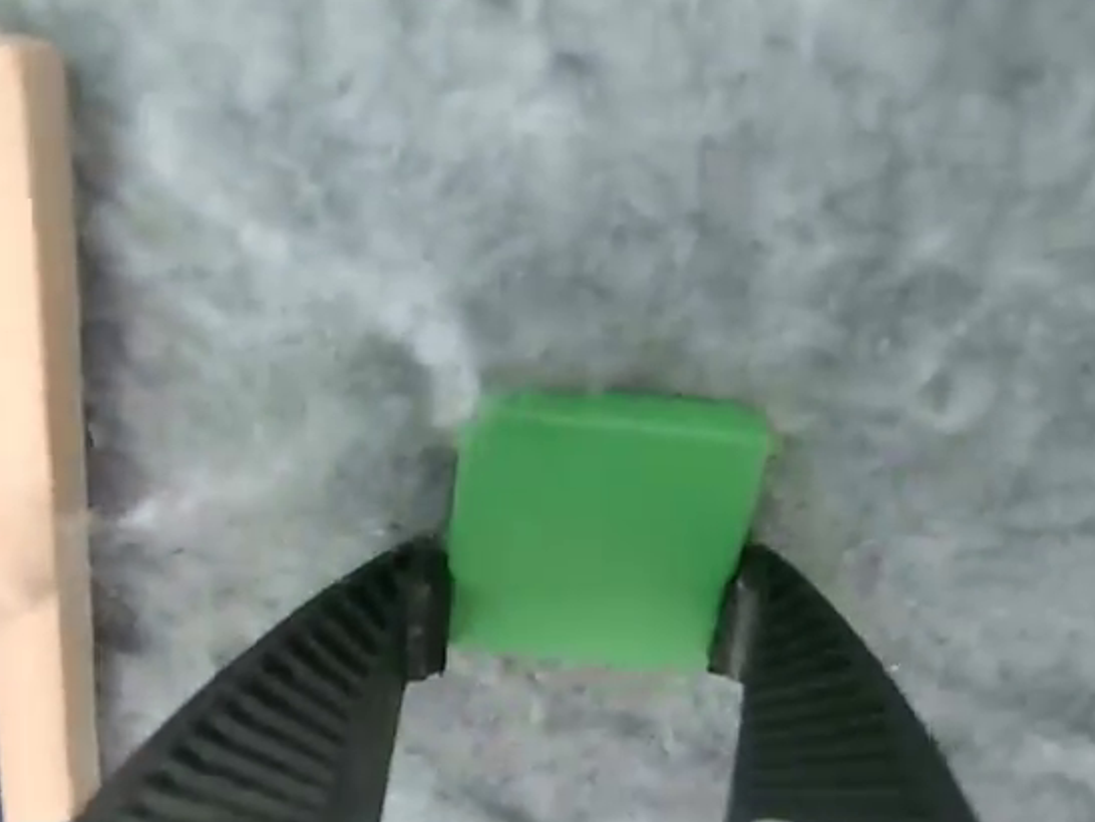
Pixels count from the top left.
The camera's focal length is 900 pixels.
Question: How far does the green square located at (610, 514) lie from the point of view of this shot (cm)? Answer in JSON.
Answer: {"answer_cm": 10.7}

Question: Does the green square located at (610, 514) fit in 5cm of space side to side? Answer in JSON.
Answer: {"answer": true}

